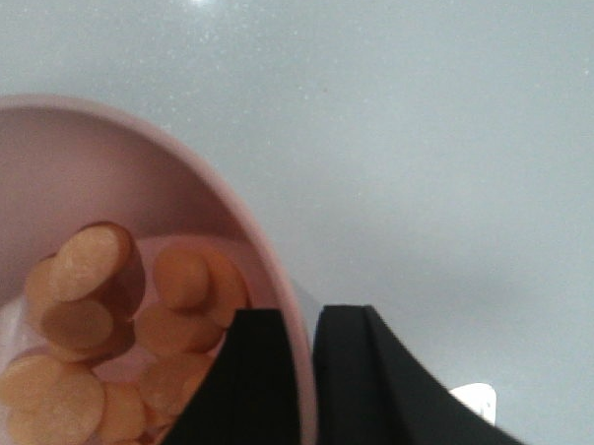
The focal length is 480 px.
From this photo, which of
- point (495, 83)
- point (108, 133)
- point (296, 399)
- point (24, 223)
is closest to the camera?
point (296, 399)

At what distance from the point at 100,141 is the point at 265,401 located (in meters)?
0.073

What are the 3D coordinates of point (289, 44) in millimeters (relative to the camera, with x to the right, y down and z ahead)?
(-3, -60, 163)

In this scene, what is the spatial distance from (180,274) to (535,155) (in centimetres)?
11.6

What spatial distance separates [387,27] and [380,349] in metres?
0.112

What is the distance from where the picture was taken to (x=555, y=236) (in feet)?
0.504

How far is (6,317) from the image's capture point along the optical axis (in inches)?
5.88

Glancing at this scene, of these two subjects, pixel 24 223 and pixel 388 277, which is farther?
pixel 388 277

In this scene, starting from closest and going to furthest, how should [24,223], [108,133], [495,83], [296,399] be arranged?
[296,399]
[108,133]
[24,223]
[495,83]

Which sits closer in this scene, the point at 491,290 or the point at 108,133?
the point at 108,133

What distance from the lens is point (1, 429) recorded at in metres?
0.147

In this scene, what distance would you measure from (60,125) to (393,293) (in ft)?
0.350

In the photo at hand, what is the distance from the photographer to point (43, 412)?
0.141m

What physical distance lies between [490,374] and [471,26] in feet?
0.366

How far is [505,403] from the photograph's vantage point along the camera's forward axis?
153mm

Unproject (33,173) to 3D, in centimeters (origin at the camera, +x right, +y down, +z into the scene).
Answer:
(-6.7, -1.2, 12.4)

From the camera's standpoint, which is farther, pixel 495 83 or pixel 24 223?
pixel 495 83

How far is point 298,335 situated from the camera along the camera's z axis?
105 millimetres

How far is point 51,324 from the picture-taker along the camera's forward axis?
145 mm

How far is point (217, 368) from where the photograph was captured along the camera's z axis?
0.091 m

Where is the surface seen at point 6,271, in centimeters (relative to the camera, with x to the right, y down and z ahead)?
(-8.6, 1.4, 14.4)

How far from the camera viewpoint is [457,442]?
0.225 feet

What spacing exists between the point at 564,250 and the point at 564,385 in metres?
0.041
